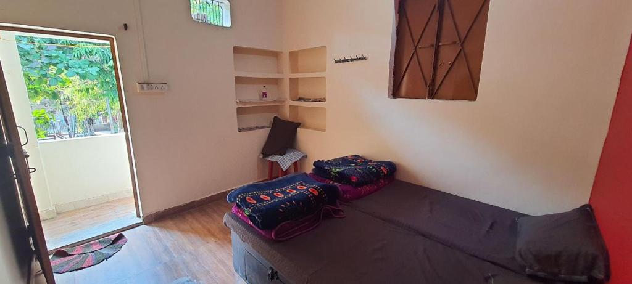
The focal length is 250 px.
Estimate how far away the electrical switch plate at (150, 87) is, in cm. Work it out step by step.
Opposite edges: (136, 87), (168, 87)
True span ≈ 30.9 cm
Span in pixels = 168 - 136 = 32 px
Distance = focal length · true span / span in pixels = 250 · 30.9 / 32 = 241.4 cm
